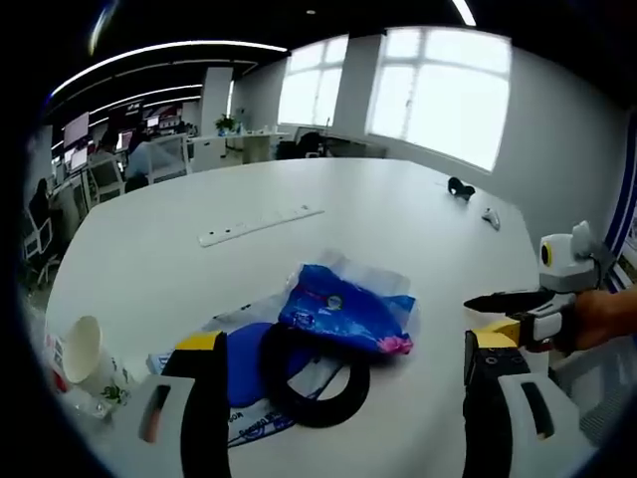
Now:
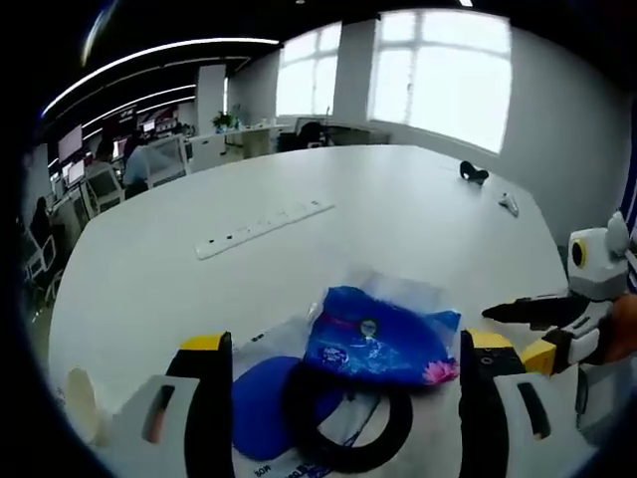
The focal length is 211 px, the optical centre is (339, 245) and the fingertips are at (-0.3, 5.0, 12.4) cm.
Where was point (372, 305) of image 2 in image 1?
[339, 283]
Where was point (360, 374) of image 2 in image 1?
[325, 335]
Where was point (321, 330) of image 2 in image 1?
[296, 298]
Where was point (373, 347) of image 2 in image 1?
[338, 316]
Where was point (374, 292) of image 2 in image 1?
[341, 273]
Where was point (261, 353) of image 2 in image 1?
[247, 318]
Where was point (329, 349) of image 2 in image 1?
[301, 312]
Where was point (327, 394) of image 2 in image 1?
[297, 353]
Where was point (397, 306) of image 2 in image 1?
[361, 287]
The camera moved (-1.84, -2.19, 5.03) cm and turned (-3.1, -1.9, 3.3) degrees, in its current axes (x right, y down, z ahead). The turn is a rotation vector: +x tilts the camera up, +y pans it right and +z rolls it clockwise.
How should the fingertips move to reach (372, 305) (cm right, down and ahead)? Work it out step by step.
In image 1: (339, 283)
Lens distortion: small
Without the rotation = (339, 283) rotated by (3.1, 1.9, -3.3) degrees = (348, 271)
Disparity in y = 271 − 305 = -34 px
Pixels from centre = 271 − 245 = 26 px
Depth = (focal length × move down − pixels from centre × move ahead) / disparity = (211 × (-2.19) − 26 × 5.03) / (-34) = (-462.09 − 130.78) / (-34) = -592.87 / (-34) = 17.4 cm
Right of the camera ≈ 2.9 cm
Down from the camera ≈ 5.1 cm
From the fingertips = (right, down, depth) − fingertips = (2.9, 5.1, 17.4) − (-0.3, 5.0, 12.4) = (3.2, 0.1, 5.0) cm
If I closed now, would that point be between the fingertips? no
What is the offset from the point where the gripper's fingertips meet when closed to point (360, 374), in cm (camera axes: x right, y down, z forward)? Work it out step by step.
In image 1: (325, 335)
Lens distortion: too large to triangulate
Estimated depth ≈ 13.0 cm
Right of the camera ≈ 1.5 cm
Down from the camera ≈ 9.2 cm
From the fingertips = (right, down, depth) − fingertips = (1.5, 9.2, 13.0) − (-0.3, 5.0, 12.4) = (1.8, 4.2, 0.6) cm
If I closed now, would that point be between the fingertips? no
